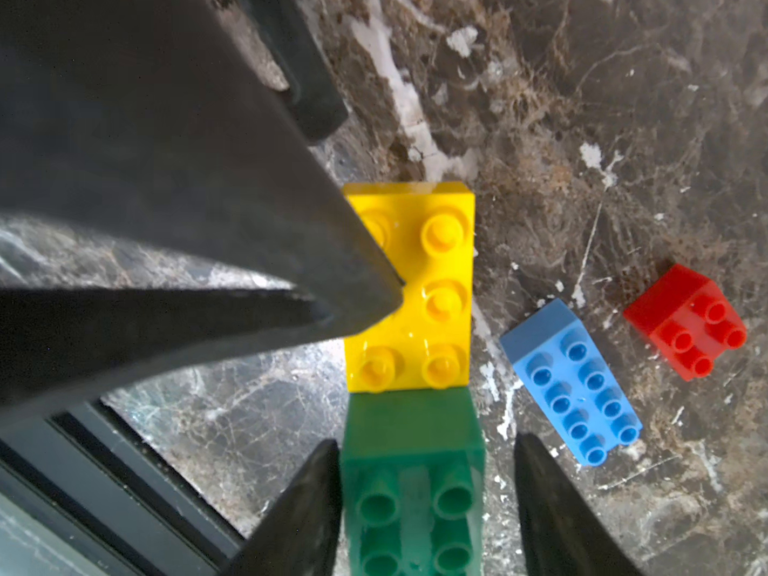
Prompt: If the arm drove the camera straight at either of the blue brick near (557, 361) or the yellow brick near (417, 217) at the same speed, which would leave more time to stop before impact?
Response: the blue brick

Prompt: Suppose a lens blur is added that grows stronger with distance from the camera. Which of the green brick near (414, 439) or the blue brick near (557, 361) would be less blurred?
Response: the green brick

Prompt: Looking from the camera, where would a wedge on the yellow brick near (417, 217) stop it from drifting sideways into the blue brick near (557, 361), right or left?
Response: right

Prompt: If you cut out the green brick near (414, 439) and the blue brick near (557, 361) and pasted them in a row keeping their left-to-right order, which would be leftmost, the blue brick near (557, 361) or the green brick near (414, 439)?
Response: the green brick

